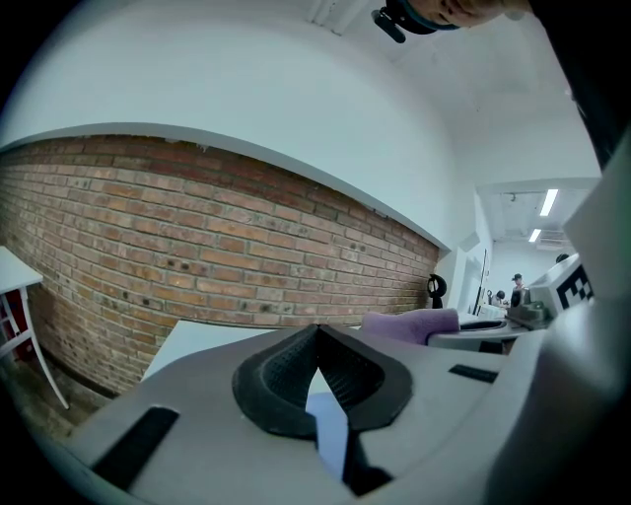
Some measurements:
For my depth test, please say which of the surface at <215, 162> and the surface at <406, 227> is the farther object.
The surface at <406, 227>, by depth.
Work out which of the surface at <343, 283> and the surface at <394, 222> is closer to the camera.
Closer: the surface at <343, 283>
At what distance from the camera does the surface at <306, 283> appear?
Somewhere near 66 cm.
The surface at <311, 260> is how far from the camera?
Estimated at 66 cm.
So is the surface at <347, 247> further from the camera than 100 cm, would you say?
no
